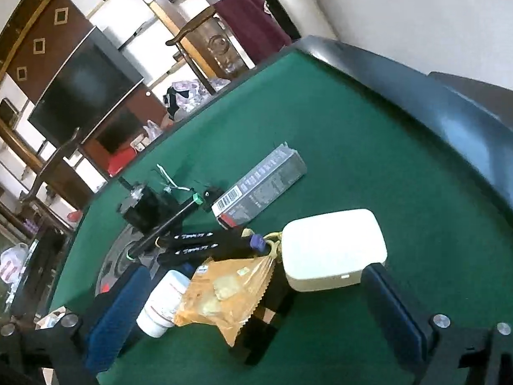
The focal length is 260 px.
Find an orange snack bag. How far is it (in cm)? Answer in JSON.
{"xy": [225, 296], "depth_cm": 15.2}
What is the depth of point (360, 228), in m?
0.14
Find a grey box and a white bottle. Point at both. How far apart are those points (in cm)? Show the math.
Grey box: at (263, 185), depth: about 22.8 cm
White bottle: at (162, 306), depth: about 19.2 cm
Difference in the image plane: about 13.1 cm
Depth difference = 22.8 - 19.2 = 3.6 cm
Distance = sqrt(difference in the image plane^2 + depth difference^2) = sqrt(13.1^2 + 3.6^2) = 13.6 cm
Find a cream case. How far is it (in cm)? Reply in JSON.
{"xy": [332, 250], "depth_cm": 14.0}
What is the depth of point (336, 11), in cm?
137.7
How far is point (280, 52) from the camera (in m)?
0.56
